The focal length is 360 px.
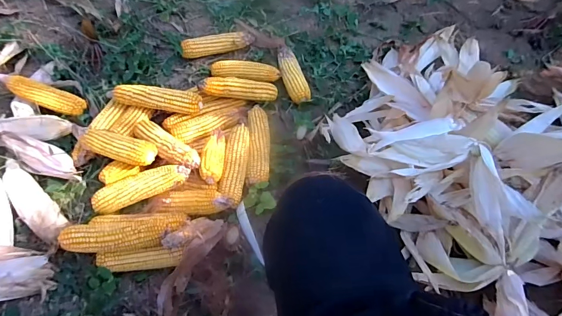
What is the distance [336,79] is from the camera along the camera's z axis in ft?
3.322

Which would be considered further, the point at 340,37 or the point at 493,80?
the point at 340,37

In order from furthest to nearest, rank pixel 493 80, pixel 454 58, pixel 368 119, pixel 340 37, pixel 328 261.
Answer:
pixel 340 37 > pixel 454 58 > pixel 368 119 > pixel 493 80 > pixel 328 261

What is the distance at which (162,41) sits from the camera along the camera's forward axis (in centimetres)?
103.2

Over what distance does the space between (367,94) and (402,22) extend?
0.365m

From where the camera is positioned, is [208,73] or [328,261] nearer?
[328,261]

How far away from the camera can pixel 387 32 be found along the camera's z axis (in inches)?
44.57

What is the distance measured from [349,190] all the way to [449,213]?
1.255ft

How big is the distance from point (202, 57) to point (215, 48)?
0.046 m

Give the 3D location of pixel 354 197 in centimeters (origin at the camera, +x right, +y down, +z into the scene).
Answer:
(8.5, 4.6, 42.1)

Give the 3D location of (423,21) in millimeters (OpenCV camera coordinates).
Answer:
(456, -437, 1164)

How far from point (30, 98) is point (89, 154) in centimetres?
19.9

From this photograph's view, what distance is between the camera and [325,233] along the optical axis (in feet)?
1.298

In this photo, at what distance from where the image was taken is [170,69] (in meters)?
0.998

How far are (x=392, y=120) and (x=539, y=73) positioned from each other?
0.585 meters

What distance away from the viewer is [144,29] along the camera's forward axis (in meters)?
1.051

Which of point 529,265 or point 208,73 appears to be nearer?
point 529,265

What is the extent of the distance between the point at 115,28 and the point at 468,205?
99.2 centimetres

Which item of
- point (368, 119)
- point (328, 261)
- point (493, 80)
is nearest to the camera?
point (328, 261)

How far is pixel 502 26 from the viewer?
46.43 inches

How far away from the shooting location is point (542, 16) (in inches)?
46.67

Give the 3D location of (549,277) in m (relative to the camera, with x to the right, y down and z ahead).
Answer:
(0.536, 0.240, 0.728)

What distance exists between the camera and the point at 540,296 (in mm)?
725
